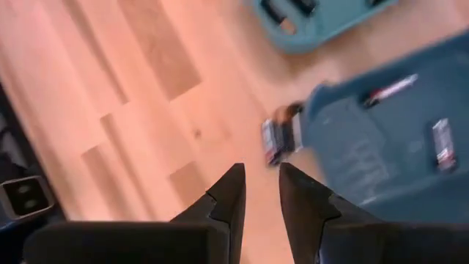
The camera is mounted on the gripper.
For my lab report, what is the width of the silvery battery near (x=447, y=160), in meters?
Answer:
About 0.017 metres.
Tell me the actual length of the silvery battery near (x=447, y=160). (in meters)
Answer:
About 0.050 metres.
